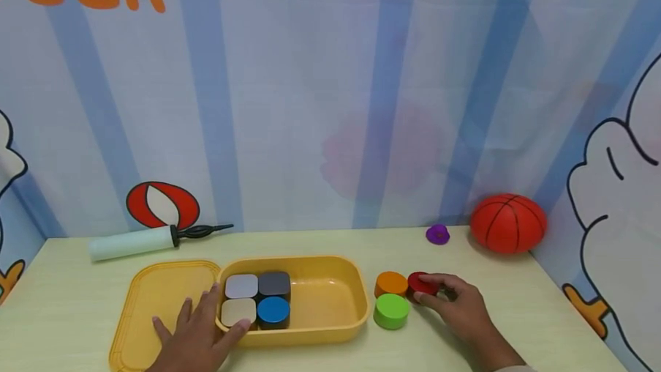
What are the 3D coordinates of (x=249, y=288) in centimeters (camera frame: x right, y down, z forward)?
(-13.6, 19.0, 61.8)

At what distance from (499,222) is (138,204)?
0.693 m

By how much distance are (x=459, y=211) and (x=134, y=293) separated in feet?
2.222

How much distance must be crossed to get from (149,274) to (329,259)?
33.5 cm

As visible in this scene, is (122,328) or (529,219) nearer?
(122,328)

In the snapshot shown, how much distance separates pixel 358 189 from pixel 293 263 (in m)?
0.216

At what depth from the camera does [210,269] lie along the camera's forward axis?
2.236 ft

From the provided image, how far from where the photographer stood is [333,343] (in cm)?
58.9

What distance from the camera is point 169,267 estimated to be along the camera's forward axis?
680 millimetres

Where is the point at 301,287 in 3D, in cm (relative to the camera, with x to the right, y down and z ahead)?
(-5.1, 19.5, 65.0)

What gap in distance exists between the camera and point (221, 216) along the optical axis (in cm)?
75.9

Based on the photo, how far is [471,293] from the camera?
0.603 meters

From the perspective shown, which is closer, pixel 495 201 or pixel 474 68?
pixel 474 68

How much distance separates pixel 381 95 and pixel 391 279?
347 millimetres

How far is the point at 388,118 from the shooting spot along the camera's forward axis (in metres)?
0.690

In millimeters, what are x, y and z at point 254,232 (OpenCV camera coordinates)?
(-166, 111, 808)

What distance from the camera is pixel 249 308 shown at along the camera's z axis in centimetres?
58.5

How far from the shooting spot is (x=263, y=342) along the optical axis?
562 millimetres

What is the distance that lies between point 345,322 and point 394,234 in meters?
0.276

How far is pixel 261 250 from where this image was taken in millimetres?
751

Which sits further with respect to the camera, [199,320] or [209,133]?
[209,133]
